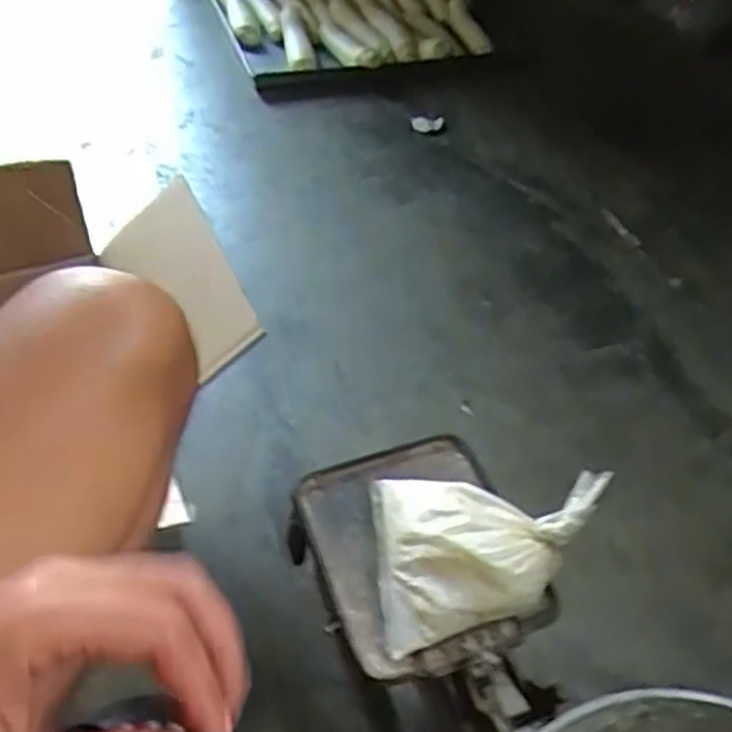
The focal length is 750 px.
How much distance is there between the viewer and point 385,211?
1136 mm

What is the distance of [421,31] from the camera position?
150.0cm

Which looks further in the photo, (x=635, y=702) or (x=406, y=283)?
(x=406, y=283)

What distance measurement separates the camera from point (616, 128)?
1293mm

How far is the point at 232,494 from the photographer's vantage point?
0.789m

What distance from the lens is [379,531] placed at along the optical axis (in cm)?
58.6

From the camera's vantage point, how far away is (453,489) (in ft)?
1.895

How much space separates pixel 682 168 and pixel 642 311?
460mm

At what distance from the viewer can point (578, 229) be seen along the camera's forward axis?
1.155 metres

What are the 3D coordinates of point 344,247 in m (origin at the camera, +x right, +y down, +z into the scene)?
(-0.030, -0.166, 1.058)

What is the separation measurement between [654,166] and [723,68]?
43.0 centimetres

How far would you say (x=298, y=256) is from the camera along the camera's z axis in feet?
3.458

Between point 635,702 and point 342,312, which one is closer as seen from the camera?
point 635,702

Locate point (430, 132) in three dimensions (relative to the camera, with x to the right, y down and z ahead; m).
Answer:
(0.114, -0.410, 1.324)

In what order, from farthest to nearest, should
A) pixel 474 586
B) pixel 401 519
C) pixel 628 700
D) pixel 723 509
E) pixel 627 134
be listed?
pixel 627 134 → pixel 723 509 → pixel 401 519 → pixel 474 586 → pixel 628 700

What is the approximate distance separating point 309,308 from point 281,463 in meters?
0.246

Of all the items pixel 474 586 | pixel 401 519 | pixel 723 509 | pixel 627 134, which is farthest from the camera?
pixel 627 134

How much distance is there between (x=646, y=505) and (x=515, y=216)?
53.1 cm

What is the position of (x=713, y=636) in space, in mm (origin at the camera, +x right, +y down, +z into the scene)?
(330, 256, 714)

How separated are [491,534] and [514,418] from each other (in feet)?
1.154

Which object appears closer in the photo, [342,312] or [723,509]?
[723,509]

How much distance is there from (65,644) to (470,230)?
0.970 m

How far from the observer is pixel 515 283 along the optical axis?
102.8 centimetres
